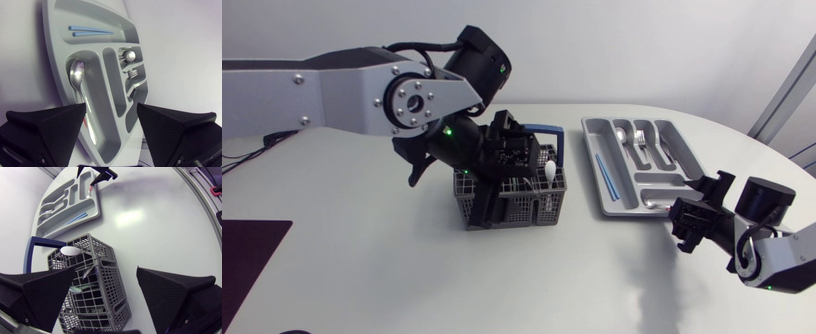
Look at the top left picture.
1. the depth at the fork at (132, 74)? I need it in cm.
37.2
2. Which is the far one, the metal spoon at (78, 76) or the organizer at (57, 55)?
metal spoon
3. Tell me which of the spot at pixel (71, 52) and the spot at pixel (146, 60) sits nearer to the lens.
spot at pixel (71, 52)
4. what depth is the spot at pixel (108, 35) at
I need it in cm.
26.2
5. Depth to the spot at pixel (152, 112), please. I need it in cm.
7.7
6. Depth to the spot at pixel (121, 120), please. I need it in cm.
18.8
